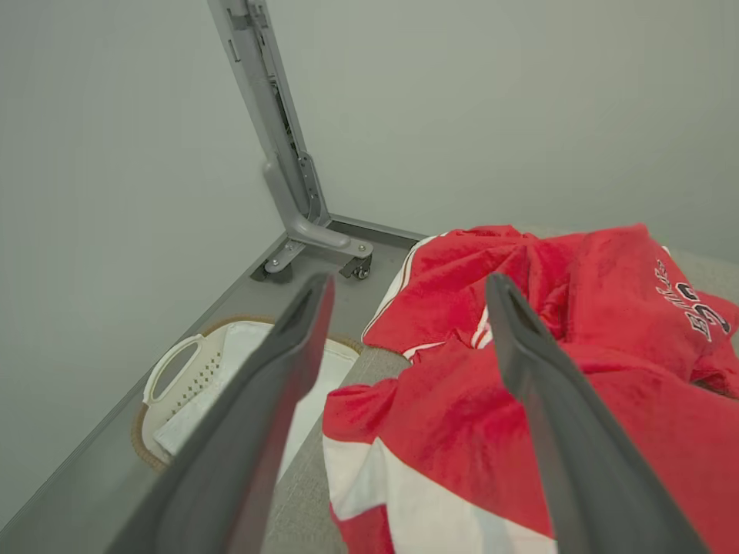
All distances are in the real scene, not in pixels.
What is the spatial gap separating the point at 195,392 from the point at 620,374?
0.63 meters

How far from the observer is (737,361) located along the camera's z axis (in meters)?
0.20

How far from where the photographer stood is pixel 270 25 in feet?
2.08

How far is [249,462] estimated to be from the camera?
2.47 inches

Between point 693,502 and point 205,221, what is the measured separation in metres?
0.70

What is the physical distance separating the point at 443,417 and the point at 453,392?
0.01 metres

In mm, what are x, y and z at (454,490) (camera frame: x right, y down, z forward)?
(35, 88, 153)

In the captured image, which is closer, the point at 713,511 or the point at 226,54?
the point at 713,511

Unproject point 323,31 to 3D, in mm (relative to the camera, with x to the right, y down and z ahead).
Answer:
(-73, -397, 591)

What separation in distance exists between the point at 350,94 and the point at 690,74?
1.599 ft

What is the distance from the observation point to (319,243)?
0.85 meters

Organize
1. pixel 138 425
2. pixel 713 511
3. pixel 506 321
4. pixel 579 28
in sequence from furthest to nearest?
1. pixel 138 425
2. pixel 579 28
3. pixel 713 511
4. pixel 506 321

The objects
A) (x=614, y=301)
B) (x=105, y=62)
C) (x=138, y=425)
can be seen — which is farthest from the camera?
(x=138, y=425)

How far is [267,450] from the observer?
68 millimetres

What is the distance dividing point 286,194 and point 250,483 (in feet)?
2.53

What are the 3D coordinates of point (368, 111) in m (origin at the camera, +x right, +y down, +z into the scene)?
(-0.001, -0.293, 0.651)

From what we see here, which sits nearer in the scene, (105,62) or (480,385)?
(480,385)

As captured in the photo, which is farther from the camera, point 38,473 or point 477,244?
point 38,473

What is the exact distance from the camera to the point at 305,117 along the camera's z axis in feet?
2.41

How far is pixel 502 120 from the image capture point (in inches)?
21.40

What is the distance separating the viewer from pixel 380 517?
0.16m

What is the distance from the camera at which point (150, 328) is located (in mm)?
645

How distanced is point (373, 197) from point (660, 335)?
0.67 m
